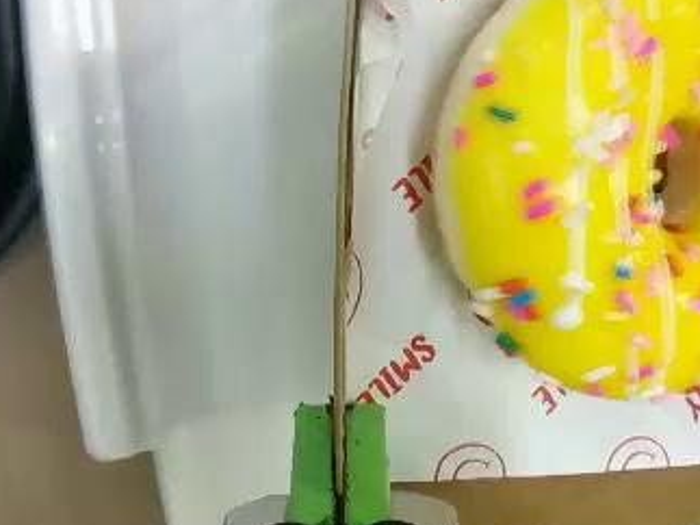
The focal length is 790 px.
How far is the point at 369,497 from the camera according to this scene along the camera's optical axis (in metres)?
0.115

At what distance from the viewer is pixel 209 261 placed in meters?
0.194

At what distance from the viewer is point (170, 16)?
0.174m

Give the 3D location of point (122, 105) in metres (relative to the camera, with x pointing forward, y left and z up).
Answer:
(0.163, 0.050, 0.033)

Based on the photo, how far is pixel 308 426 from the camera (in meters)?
0.133

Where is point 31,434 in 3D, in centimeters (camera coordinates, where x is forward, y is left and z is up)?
(19.5, 8.5, -4.7)

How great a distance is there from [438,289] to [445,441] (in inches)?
1.53

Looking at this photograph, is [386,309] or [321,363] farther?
[321,363]

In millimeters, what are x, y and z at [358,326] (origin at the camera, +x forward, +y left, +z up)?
(186, -2, -15)

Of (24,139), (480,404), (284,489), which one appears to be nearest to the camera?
(24,139)

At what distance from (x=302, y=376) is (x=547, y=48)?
0.354ft

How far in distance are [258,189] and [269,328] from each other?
3.7cm

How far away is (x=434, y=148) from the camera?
17.7 centimetres

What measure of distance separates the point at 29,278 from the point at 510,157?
119 millimetres

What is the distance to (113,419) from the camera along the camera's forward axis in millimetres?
172

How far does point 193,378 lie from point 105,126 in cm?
7.0

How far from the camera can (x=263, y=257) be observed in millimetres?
198

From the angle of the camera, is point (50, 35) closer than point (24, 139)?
Yes

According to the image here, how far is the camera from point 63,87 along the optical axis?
0.500ft

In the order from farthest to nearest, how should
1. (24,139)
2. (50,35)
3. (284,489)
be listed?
1. (284,489)
2. (24,139)
3. (50,35)

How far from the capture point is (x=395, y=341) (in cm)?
19.0

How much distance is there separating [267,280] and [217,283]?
0.51 inches
